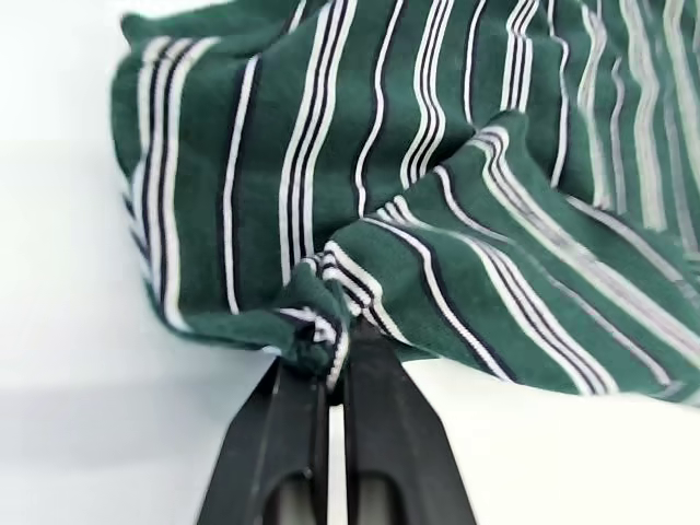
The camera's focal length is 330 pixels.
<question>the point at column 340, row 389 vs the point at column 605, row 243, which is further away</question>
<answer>the point at column 605, row 243</answer>
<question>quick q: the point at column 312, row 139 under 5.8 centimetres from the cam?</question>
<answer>nope</answer>
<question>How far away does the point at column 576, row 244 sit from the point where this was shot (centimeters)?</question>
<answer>about 14.2 centimetres</answer>
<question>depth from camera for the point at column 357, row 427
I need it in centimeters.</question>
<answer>about 5.9 centimetres</answer>
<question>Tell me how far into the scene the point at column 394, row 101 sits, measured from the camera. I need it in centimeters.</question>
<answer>about 12.5 centimetres</answer>
